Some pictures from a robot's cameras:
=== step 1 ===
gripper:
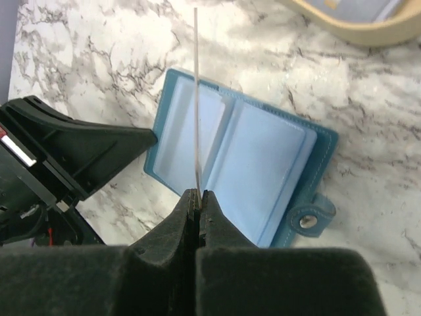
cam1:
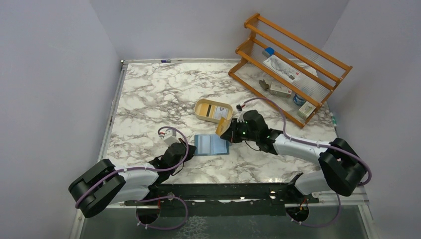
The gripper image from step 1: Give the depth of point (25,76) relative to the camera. 47.6 cm
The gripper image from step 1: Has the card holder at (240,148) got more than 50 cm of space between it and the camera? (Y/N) N
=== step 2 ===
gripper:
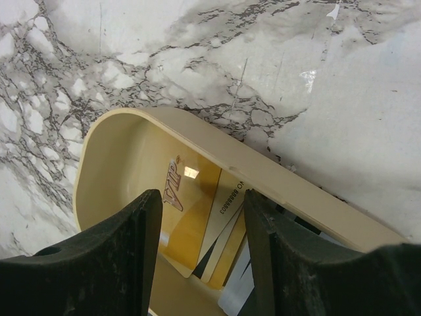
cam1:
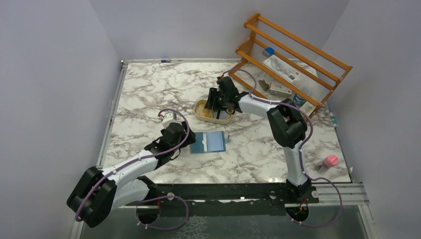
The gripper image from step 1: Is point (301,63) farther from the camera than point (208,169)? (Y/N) N
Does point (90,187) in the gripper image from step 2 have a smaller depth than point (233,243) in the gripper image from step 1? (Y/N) N
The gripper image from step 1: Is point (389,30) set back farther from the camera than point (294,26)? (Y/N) N
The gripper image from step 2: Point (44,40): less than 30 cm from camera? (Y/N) Y
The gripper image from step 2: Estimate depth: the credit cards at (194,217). 17.0 cm
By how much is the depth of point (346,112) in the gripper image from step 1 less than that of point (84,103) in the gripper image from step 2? 4.0 cm
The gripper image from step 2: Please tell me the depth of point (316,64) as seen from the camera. 13.3 cm
